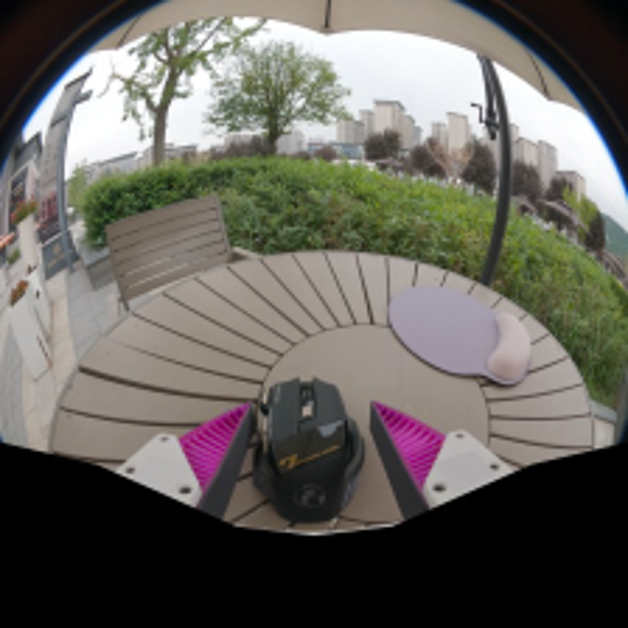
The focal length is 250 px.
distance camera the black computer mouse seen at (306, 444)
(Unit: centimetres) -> Approximately 14.8 cm
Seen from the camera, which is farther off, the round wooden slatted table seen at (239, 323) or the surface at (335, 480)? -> The round wooden slatted table seen at (239, 323)
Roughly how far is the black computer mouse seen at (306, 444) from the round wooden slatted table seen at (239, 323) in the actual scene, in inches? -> Approximately 8.2 in
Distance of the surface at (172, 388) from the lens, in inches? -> Approximately 8.7 in
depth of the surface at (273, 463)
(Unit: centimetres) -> Approximately 14.0 cm
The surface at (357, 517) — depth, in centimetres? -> Approximately 13.1 cm
